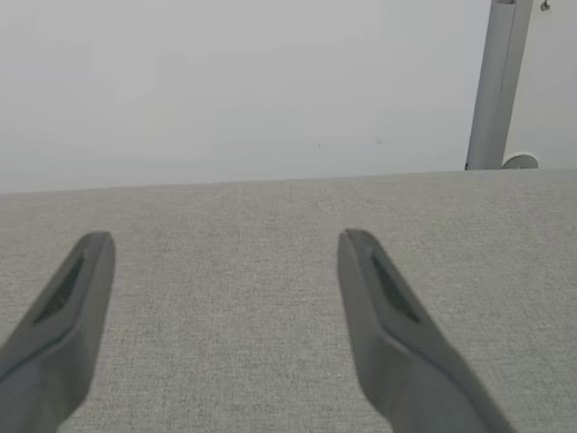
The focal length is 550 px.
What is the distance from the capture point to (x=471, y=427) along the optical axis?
7.4 cm

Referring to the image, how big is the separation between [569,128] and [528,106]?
6.5cm

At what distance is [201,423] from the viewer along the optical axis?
0.26m

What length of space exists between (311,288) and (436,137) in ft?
1.20

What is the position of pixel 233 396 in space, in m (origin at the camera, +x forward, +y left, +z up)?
(0.275, 0.027, -0.086)

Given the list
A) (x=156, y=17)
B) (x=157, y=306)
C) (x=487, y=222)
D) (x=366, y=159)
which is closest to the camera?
(x=157, y=306)

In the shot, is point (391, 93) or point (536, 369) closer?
point (536, 369)

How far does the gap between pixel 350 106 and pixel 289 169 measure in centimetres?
10.0

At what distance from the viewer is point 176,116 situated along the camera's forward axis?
59.1 centimetres

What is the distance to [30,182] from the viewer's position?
617 mm

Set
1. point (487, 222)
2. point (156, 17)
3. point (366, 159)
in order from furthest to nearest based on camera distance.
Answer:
point (366, 159), point (156, 17), point (487, 222)

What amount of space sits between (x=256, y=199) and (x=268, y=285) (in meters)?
0.11

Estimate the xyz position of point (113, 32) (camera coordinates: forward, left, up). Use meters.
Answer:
(0.528, 0.179, 0.187)

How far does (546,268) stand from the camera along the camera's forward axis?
0.36 metres

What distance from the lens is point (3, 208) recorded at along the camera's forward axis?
424 millimetres

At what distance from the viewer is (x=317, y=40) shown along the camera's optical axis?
558 millimetres

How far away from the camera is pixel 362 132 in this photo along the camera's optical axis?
0.63 m

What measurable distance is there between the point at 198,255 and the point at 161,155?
28.4 centimetres

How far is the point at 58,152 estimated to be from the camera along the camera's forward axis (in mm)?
598

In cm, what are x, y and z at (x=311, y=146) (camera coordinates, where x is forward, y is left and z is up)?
(63.1, -2.5, 7.9)

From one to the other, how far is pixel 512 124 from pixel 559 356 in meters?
0.45

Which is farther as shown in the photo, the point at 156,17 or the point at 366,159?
the point at 366,159

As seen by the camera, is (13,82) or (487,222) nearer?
(487,222)
